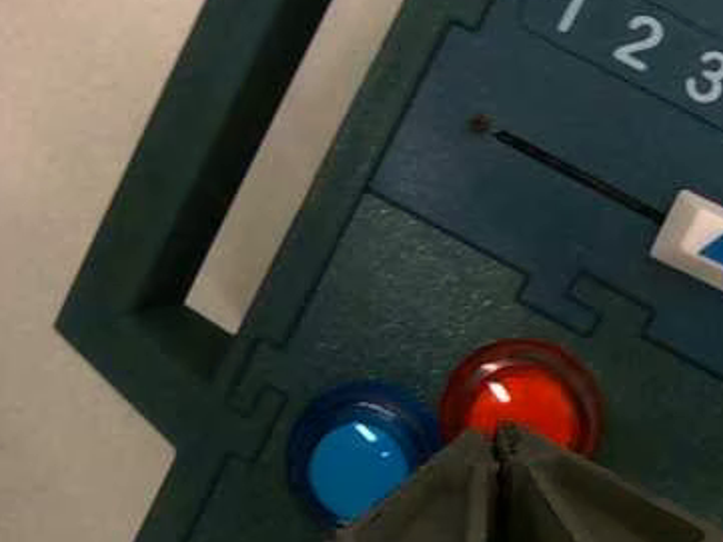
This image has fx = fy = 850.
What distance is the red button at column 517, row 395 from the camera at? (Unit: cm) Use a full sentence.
Relative to the camera, the red button at column 517, row 395 sits at a depth of 16.4 cm.
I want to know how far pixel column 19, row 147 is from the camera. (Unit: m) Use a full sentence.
From where the picture was taken, pixel column 19, row 147 is about 0.285 m away.
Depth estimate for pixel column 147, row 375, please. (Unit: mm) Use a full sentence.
Pixel column 147, row 375 appears at a camera distance of 186 mm.
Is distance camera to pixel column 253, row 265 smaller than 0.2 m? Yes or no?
no
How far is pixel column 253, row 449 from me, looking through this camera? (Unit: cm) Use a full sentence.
The distance between the lens and pixel column 253, row 449 is 18.1 cm.
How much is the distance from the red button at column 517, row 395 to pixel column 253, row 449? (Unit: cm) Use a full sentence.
The straight-line distance between the red button at column 517, row 395 and pixel column 253, row 449 is 5.8 cm.
